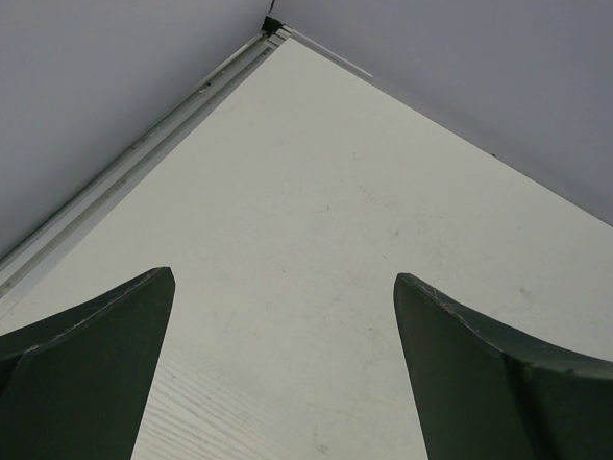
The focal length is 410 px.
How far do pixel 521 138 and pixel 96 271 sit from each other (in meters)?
0.685

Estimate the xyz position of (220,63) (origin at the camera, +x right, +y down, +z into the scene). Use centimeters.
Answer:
(-13.4, -25.9, 63.4)

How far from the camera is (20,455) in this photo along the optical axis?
7.0 cm

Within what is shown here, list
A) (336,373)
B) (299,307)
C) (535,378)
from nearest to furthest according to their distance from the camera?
(535,378) < (336,373) < (299,307)

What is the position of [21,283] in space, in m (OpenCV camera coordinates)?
(-0.246, 0.046, 0.344)

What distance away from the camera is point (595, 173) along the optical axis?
70.1 cm

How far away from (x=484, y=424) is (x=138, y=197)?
16.17 inches

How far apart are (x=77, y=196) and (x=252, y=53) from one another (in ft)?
1.246

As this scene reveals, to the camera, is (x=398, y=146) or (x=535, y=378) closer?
(x=535, y=378)

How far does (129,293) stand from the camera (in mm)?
114

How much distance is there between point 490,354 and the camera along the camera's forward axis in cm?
7.7

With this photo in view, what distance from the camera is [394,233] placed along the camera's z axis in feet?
1.718

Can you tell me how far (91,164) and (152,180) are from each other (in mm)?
68

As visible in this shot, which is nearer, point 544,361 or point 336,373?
point 544,361

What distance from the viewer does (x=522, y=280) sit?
22.00 inches

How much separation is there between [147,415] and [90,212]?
0.212 m

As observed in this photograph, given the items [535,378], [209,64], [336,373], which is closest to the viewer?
[535,378]

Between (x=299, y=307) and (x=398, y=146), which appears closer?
(x=299, y=307)

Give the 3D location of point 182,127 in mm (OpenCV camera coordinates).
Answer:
(-158, -130, 519)

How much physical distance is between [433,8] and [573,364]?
67.7cm

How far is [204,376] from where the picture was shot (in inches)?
13.75

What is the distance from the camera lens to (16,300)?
0.333 m

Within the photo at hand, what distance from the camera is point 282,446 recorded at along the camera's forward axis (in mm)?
340
